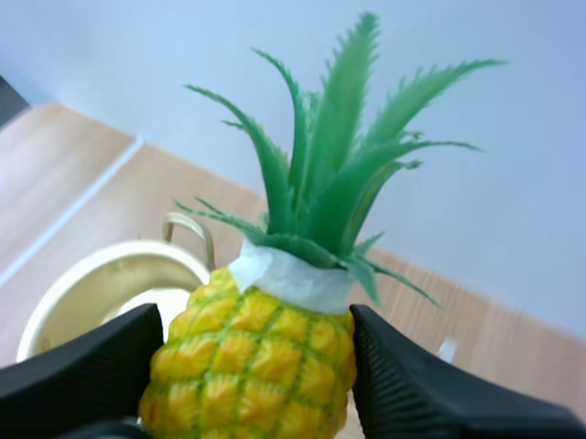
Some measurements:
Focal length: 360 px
Length of the straight line joining the point at (441, 280) and the point at (56, 398)? [inches] Approximately 13.2 inches
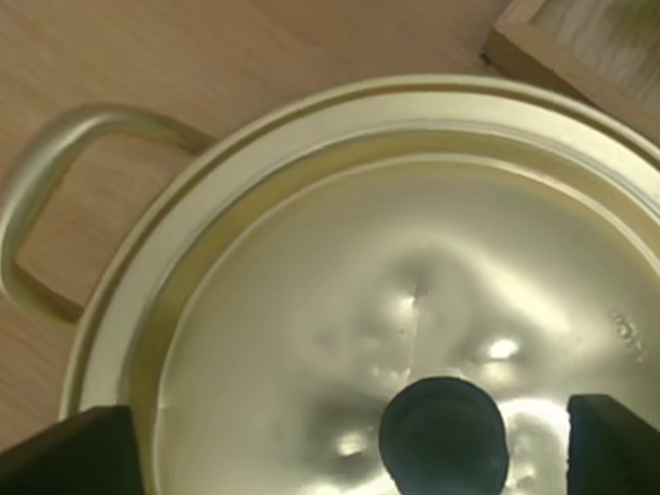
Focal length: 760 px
Length of the straight line joining the point at (330, 356) and the lid seen at (291, 329)? [inches] Approximately 0.4 inches
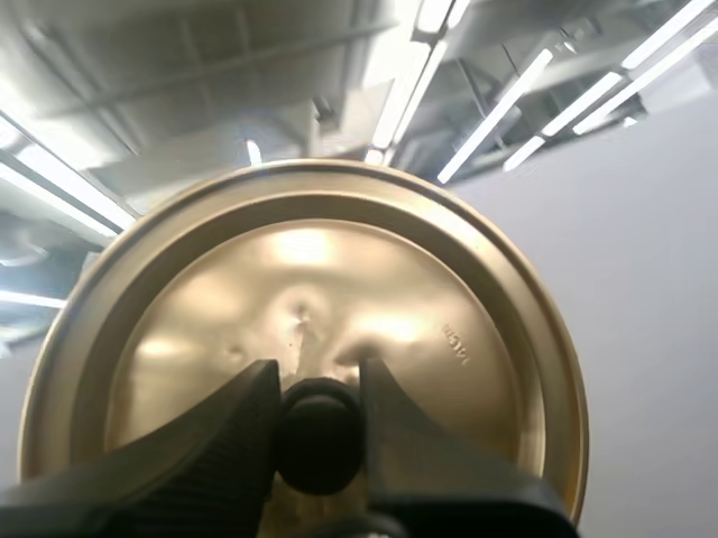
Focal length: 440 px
Length of the straight line joining the point at (585, 335) and the point at (185, 151)? [inches] Approximately 100.1 inches
